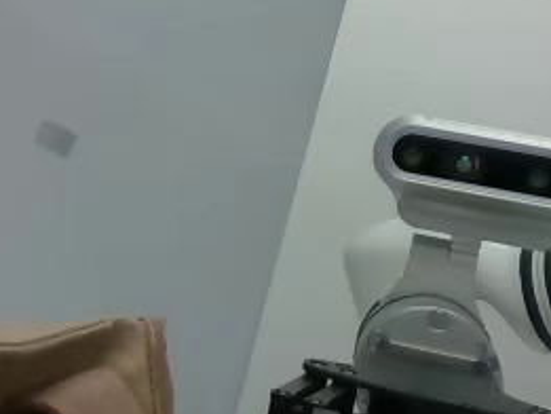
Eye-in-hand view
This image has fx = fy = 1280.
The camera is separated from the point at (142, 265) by 99.5 cm.
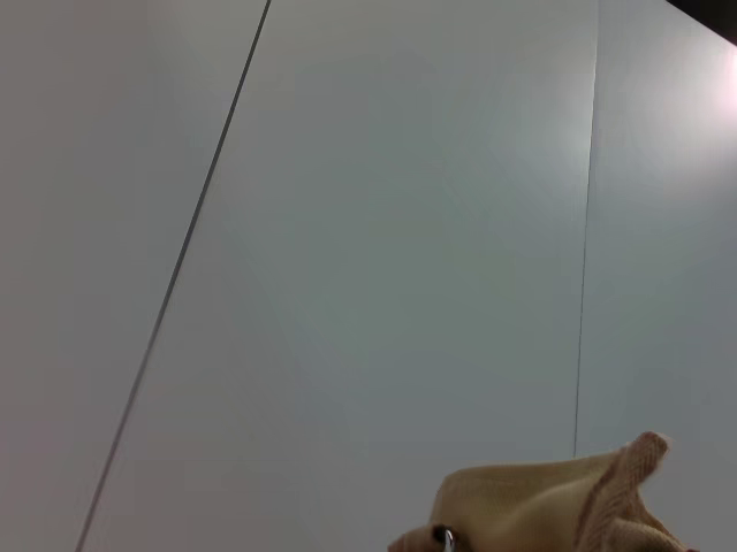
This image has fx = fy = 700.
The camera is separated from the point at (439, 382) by 57.9 cm.
